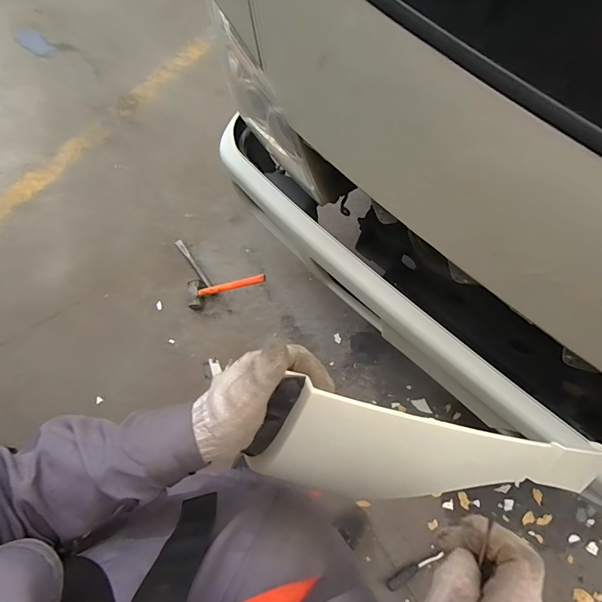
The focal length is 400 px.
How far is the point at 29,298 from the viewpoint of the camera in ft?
5.110

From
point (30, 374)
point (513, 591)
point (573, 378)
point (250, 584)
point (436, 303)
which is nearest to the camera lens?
point (513, 591)

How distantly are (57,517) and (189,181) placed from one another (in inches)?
64.77

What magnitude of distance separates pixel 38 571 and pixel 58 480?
5.38 inches

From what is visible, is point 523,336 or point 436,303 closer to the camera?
point 523,336

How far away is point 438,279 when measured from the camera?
3.327 ft

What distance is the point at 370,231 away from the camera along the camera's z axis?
3.415 ft

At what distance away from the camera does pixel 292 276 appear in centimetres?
157.2

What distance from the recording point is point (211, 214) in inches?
67.69

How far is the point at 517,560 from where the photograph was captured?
0.257m

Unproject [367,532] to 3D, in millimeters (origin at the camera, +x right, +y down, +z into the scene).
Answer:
(208, 717, 1202)

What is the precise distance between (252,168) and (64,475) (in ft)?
2.689

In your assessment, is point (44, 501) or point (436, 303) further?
point (436, 303)

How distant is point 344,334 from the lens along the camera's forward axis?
1483 mm

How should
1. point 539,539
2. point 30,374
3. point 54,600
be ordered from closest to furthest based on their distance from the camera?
point 54,600 < point 539,539 < point 30,374

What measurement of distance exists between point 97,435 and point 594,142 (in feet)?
1.705

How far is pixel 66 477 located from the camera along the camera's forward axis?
12.93 inches

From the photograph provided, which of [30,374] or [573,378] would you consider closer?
[573,378]

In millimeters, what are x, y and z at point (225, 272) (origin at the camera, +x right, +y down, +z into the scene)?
(-298, -110, 1597)

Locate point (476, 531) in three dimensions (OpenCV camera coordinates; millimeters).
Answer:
(130, 170, 283)

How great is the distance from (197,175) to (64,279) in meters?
0.687

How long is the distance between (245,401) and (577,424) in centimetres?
89.0

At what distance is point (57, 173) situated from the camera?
70.97 inches
